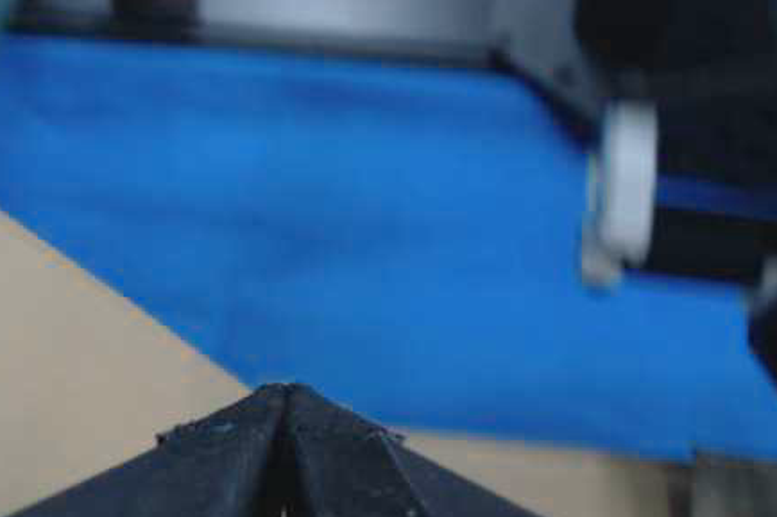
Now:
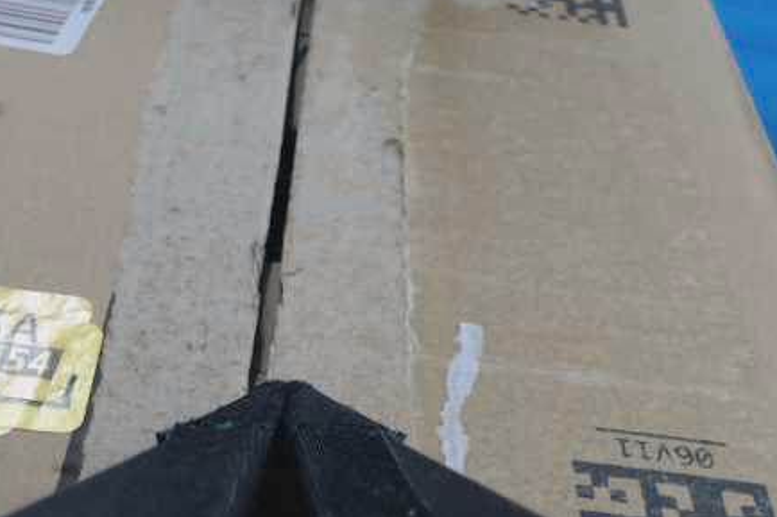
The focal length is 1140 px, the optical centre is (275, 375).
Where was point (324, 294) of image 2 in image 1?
out of view
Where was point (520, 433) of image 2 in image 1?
out of view
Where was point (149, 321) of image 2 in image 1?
out of view
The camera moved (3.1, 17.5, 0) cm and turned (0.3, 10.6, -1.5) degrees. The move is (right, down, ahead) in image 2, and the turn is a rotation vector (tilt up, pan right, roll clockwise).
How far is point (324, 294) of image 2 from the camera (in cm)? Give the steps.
Same point in image 1: out of view, so can't triangulate
Depth ≈ 19.6 cm
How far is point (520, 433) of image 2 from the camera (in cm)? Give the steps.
Same point in image 1: out of view, so can't triangulate
Depth ≈ 18.4 cm
